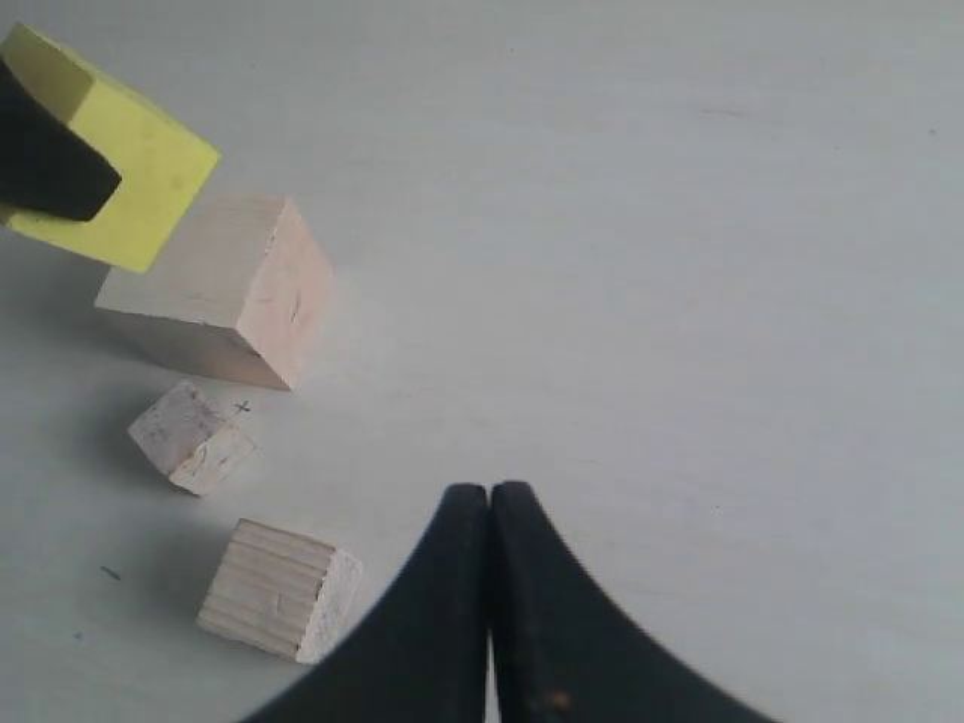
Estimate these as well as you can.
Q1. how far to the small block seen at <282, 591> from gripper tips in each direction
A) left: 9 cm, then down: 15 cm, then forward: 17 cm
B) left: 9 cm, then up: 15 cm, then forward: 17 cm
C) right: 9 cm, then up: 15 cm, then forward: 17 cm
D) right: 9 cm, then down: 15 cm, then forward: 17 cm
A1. A

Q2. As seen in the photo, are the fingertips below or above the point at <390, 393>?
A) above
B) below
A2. B

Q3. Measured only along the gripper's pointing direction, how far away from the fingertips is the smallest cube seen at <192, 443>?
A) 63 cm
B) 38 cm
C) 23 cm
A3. C

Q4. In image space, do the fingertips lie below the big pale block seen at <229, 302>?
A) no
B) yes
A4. B

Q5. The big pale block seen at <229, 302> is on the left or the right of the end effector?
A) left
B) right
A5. A

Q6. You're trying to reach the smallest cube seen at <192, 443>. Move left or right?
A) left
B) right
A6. A

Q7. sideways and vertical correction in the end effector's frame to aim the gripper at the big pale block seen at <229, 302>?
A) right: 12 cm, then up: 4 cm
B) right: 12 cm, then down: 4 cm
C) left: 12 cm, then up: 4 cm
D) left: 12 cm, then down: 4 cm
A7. D

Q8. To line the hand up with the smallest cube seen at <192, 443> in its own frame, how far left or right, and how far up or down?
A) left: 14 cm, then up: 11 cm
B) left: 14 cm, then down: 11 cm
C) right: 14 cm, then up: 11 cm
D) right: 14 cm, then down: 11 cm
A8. B

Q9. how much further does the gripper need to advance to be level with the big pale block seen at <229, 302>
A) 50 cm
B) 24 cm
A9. B

